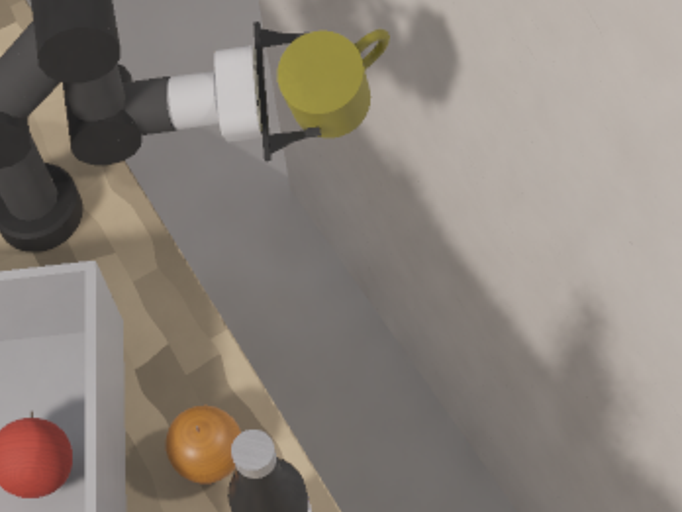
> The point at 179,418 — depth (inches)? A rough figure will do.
42 in.
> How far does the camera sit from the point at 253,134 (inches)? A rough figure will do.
46 in.
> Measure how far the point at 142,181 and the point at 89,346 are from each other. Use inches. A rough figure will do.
51 in.
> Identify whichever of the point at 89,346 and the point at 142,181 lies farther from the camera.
The point at 142,181.
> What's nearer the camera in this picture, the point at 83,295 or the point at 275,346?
The point at 83,295.
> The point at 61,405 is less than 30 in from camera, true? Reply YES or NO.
NO.
